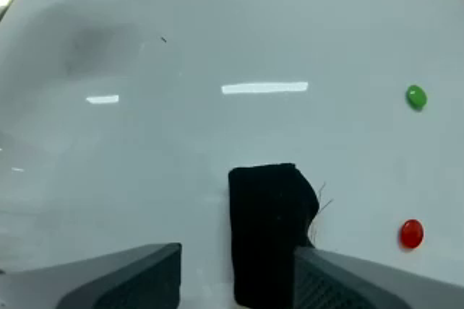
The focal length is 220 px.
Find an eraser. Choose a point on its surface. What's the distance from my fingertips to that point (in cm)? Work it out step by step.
Where the fingertips would meet: pixel (219, 242), depth ≈ 10.7 cm
Eraser: pixel (269, 236), depth ≈ 16.3 cm
Forward = object depth − fingertip depth = 16.3 − 10.7 = 5.6 cm
Right of the fingertips ≈ 3.6 cm
Down from the fingertips ≈ 2.3 cm
Distance = √(forward² + right² + down²) = √(5.6² + 3.6² + 2.3²) = 7.0 cm
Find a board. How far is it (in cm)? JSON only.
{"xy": [204, 137], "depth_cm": 21.6}
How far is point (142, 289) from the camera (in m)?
0.065
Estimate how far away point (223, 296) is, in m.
0.169
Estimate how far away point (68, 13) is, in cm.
28.5
